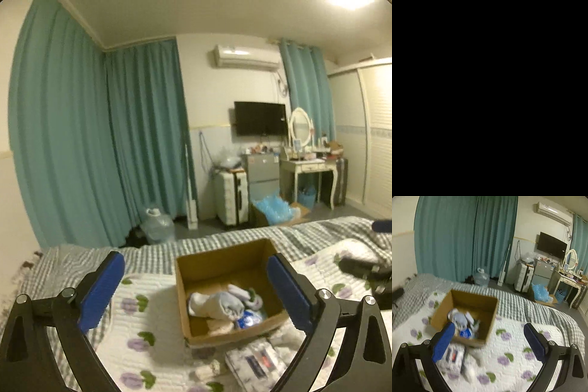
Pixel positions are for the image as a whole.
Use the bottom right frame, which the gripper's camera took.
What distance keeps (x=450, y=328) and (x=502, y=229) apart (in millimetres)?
2274

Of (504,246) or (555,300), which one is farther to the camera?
(504,246)

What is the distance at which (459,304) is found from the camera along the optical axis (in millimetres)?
461

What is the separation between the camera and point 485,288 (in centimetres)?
63.7

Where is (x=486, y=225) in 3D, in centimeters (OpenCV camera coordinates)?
(-7.0, -160.8, 173.8)

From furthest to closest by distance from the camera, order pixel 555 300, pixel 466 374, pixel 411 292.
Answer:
pixel 555 300 → pixel 411 292 → pixel 466 374

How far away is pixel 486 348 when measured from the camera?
1.083 feet

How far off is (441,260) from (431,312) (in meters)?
1.03

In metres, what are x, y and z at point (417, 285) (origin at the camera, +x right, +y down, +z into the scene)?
(-0.520, -0.069, 0.515)

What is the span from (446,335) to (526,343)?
373 mm

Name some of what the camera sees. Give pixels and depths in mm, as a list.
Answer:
- socks (461, 317): 336 mm
- floral quilt (512, 354): 307 mm

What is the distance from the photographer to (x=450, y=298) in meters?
0.40

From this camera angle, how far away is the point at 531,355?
29.7 cm

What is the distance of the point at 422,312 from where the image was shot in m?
0.41

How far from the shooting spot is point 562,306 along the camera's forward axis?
1704 millimetres

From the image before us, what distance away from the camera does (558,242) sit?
4.657 ft

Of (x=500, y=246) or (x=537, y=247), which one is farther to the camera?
(x=500, y=246)

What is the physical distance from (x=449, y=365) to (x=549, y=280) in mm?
2042
